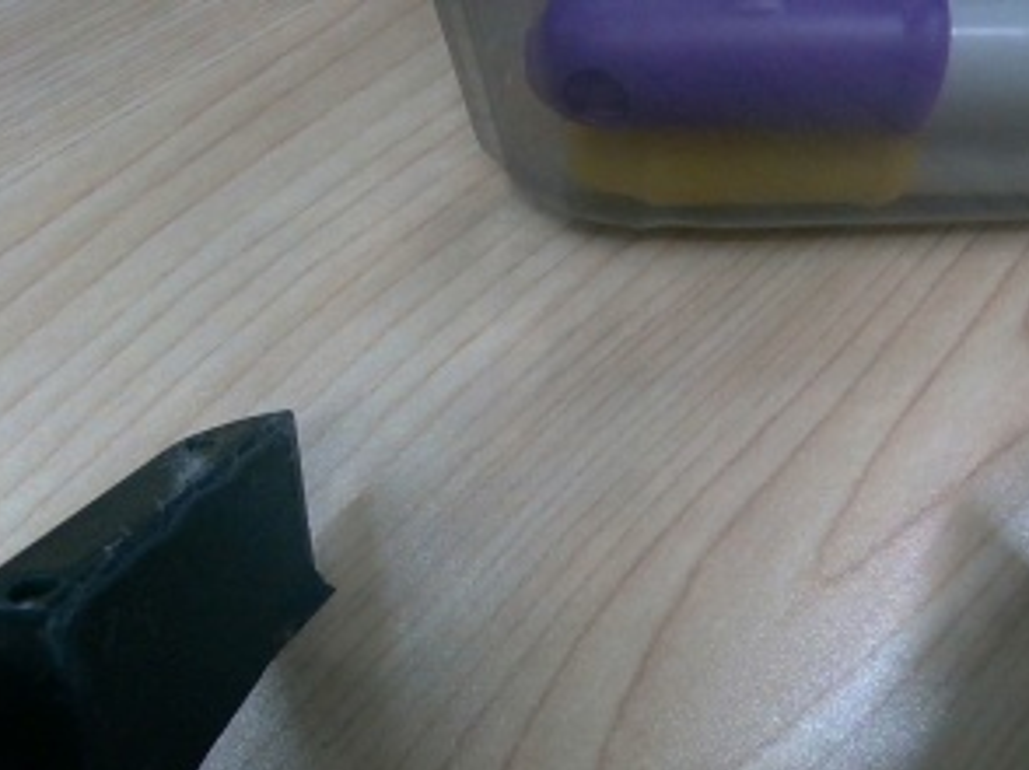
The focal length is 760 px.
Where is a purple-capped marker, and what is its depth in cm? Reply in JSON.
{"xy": [775, 64], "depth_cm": 8.7}
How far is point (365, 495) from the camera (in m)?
0.102
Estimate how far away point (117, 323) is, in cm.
11.2
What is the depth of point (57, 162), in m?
0.124
